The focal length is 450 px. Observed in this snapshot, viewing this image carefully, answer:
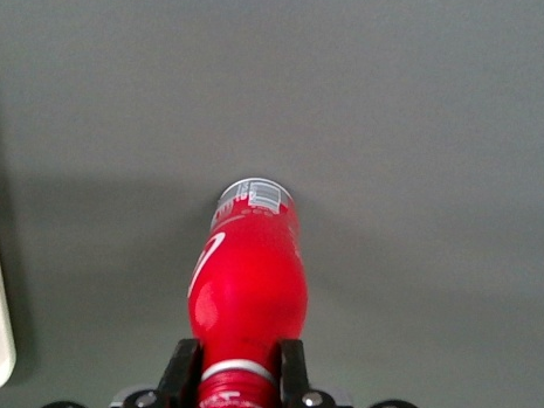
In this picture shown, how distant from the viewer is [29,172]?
0.919ft

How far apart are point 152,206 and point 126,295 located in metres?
0.07

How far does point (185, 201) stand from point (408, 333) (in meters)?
0.19

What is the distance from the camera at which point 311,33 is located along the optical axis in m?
0.26

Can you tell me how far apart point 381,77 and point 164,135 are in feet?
0.44

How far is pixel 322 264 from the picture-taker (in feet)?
1.01

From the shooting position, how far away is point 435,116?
10.93 inches

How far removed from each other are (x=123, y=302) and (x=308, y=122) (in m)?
0.18

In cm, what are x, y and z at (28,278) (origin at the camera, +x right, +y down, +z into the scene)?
(-16.8, 5.2, 30.5)

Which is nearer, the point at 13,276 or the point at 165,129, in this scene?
the point at 165,129

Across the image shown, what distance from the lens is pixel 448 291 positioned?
1.048ft

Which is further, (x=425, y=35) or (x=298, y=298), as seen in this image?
(x=425, y=35)

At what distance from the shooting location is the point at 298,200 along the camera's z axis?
0.962ft

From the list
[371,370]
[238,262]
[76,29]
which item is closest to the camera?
[238,262]

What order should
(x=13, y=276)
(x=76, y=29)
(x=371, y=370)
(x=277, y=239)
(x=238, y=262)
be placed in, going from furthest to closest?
1. (x=371, y=370)
2. (x=13, y=276)
3. (x=76, y=29)
4. (x=277, y=239)
5. (x=238, y=262)

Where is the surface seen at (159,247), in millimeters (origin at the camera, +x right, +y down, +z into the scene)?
(-75, 29, 300)

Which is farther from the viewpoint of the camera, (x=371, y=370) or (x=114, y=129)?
(x=371, y=370)

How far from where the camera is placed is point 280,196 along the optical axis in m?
0.27

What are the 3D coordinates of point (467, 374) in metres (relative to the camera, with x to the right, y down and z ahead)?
(0.150, 0.131, 0.345)

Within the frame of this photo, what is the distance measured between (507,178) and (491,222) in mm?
31

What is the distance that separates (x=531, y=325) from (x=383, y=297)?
0.378 ft

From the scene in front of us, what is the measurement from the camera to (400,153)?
28.5cm

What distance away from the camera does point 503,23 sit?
0.26 meters
